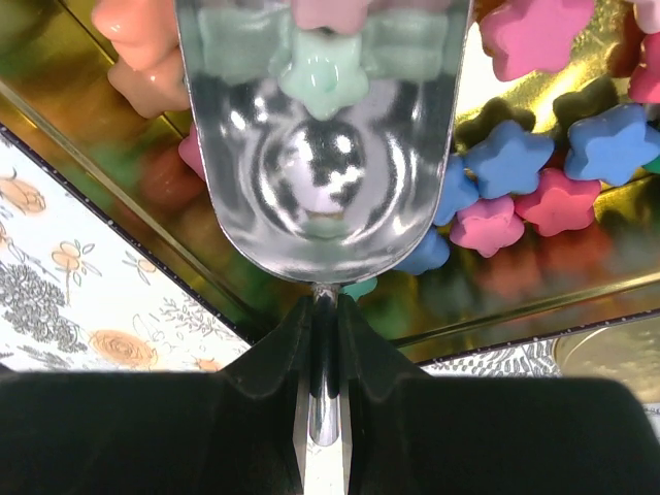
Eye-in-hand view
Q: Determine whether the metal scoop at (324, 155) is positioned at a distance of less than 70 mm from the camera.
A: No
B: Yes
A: A
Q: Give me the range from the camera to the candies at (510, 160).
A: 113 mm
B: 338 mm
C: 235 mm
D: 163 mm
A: A
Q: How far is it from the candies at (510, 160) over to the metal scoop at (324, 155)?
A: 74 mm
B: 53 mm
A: B
